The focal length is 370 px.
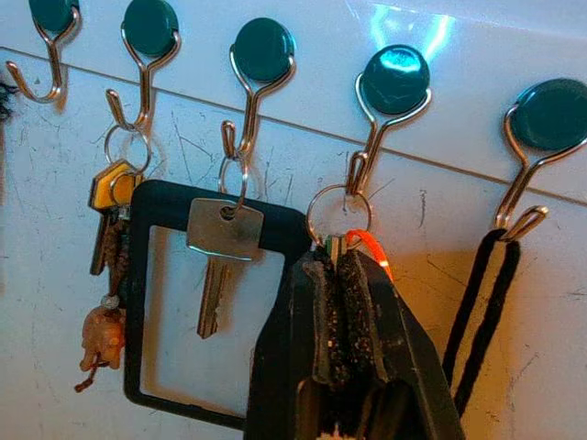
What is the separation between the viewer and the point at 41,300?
198mm

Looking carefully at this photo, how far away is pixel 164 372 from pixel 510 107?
177mm

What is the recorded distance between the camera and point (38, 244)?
0.610ft

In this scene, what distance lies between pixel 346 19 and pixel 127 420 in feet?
0.714

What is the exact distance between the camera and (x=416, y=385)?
6.3 centimetres

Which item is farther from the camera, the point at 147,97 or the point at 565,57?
the point at 147,97

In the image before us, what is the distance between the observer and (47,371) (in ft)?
0.701

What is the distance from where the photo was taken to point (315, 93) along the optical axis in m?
0.126

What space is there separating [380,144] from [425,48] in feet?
0.105

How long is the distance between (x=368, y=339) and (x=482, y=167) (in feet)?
0.258

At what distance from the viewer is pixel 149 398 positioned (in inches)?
6.94

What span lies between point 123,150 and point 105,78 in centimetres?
2.9

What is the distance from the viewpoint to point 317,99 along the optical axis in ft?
0.416

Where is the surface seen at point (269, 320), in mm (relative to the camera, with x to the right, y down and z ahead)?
(-5, 22, 77)

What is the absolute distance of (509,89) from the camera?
11.2 centimetres

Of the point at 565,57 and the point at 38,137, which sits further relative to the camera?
the point at 38,137

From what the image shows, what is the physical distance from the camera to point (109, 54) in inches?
5.62

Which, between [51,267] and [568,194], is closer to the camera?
[568,194]

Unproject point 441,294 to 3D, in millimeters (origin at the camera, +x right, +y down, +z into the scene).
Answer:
(55, 30, 137)

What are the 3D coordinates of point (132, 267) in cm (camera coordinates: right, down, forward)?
(-6.6, 2.2, 15.3)

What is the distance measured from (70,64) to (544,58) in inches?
6.63
